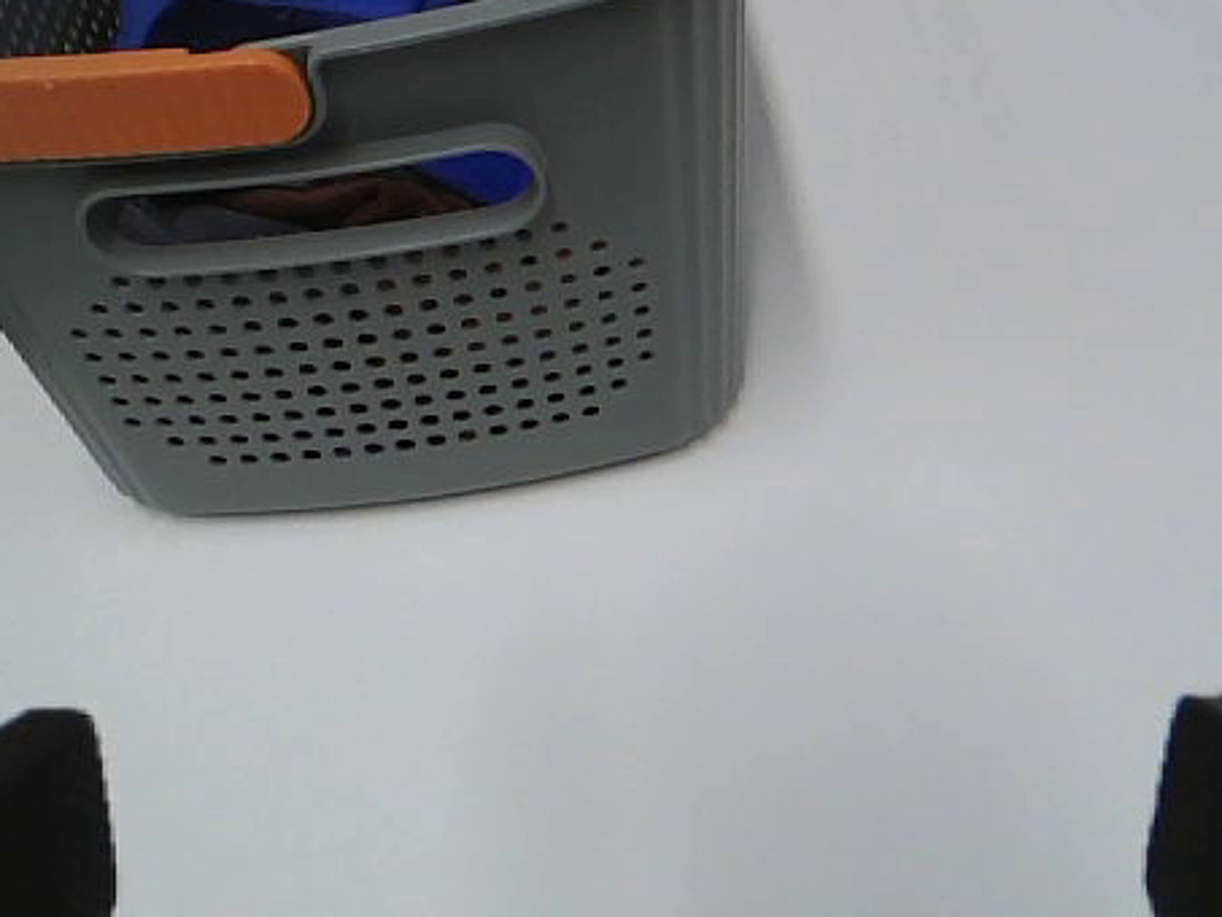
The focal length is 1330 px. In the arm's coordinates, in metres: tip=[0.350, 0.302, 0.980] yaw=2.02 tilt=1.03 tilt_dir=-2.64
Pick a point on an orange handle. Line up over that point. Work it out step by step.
Orange handle: at (155, 101)
Going straight down, the gripper lands: below the image
Gap right in the image ≈ -0.116 m
Gap up in the image ≈ 0.207 m
Image right, in the arm's axes = (cos(yaw), sin(yaw)) = (cos(2.02), sin(2.02)) = (-0.434, 0.901)
Image up, in the arm's axes = (-sin(yaw), cos(yaw)) = (-0.901, -0.434)
Move = gap right × image right + gap up × image up = -0.116 × (-0.434, 0.901) + 0.207 × (-0.901, -0.434) = (-0.136, -0.194) m
Target = tip + move = (0.350, 0.302) + (-0.136, -0.194) = (0.214, 0.108) m
Distance to move = √((-0.136)² + (-0.194)²) = 0.237 m
Lined up before the move (within 0.02 m)? 0.237 ≥ 0.02, so no
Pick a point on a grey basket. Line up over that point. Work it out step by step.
Grey basket: at (548, 333)
Going straight down, the gripper lands: below the image
Gap right in the image ≈ -0.037 m
Gap up in the image ≈ 0.229 m
Image right, in the arm's axes = (cos(yaw), sin(yaw)) = (cos(2.02), sin(2.02)) = (-0.434, 0.901)
Image up, in the arm's axes = (-sin(yaw), cos(yaw)) = (-0.901, -0.434)
Move = gap right × image right + gap up × image up = -0.037 × (-0.434, 0.901) + 0.229 × (-0.901, -0.434) = (-0.190, -0.133) m
Target = tip + move = (0.350, 0.302) + (-0.190, -0.133) = (0.160, 0.169) m
Distance to move = √((-0.190)² + (-0.133)²) = 0.232 m
Lined up before the move (within 0.02 m)? 0.232 ≥ 0.02, so no
